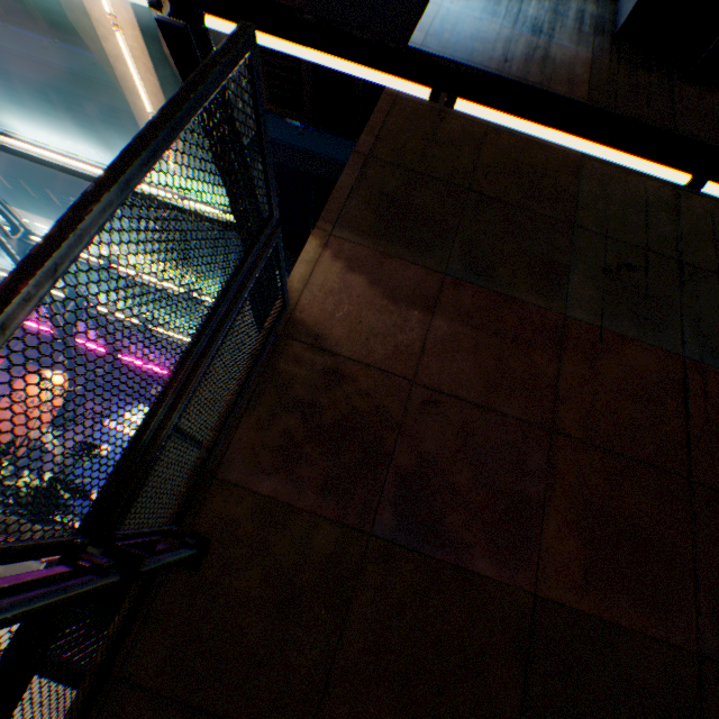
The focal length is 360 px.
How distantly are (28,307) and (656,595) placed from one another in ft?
15.9

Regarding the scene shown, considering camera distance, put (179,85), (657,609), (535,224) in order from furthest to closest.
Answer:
(179,85) > (535,224) > (657,609)

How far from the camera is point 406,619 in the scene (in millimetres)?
2971

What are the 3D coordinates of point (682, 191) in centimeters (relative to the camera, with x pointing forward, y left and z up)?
(552, -496, 258)

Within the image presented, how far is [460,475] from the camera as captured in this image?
3.47 metres

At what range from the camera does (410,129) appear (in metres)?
5.36

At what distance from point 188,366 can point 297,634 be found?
2.31 metres

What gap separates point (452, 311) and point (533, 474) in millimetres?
1920

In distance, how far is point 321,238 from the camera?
4.39m

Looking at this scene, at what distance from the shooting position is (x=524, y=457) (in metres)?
3.61

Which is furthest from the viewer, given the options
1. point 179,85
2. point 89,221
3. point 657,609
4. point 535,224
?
point 179,85

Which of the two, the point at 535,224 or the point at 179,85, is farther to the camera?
the point at 179,85

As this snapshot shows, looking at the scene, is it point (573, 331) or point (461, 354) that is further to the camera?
point (573, 331)

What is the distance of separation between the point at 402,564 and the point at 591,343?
3275 millimetres

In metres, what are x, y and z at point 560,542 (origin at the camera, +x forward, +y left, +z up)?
(3.34, -1.86, -1.70)

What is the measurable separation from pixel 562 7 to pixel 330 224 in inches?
303

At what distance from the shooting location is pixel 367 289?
4.18 m

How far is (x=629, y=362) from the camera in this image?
13.8ft

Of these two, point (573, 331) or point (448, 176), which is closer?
point (573, 331)

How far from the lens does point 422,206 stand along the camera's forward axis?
4789 mm

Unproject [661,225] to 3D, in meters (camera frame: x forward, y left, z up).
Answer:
(5.17, -4.34, 1.93)

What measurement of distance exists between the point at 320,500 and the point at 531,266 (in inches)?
149

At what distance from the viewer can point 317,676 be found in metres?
2.76
